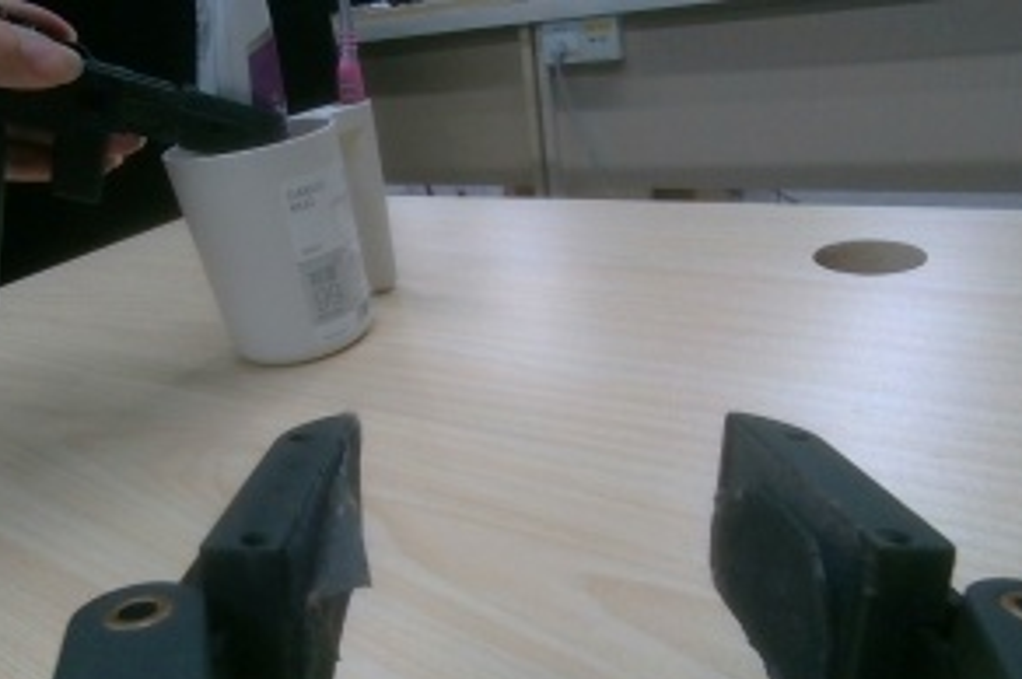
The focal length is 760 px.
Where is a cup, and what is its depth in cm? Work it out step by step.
Position in the image: (264, 197)
Opposite edges: (252, 152), (299, 360)
Size in the image = √((299 − 252)² + (360 − 152)²) = 213 px
Actual size ≈ 9.2 cm
Distance = focal length × actual size ÷ size in the image = 760 × 9.2 ÷ 213 = 32.8 cm
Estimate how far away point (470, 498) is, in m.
0.245
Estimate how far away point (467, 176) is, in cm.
188.0
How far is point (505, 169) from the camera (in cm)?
181.3
